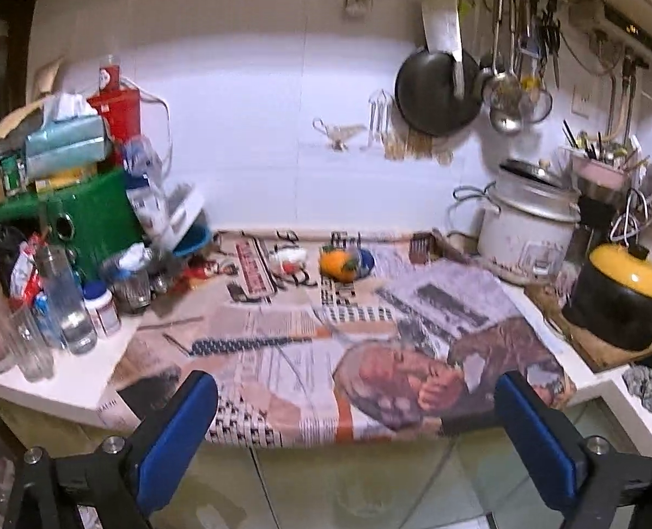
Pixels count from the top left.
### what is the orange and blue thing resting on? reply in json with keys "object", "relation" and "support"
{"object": "orange and blue thing", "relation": "on", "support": "newspaper"}

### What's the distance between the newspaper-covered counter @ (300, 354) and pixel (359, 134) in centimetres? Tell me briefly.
roughly 54 cm

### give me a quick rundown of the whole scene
it's a cluttered kitchen counter against a white tiled wall, with the middle part covered in newspaper. the left side is crowded with glasses, bottles and a green container, while pots sit on the right below a hanging pan and ladles. two black and blue gripper fingers reach in from the bottom.

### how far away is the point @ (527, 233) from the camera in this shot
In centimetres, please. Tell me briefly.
66 cm, roughly.

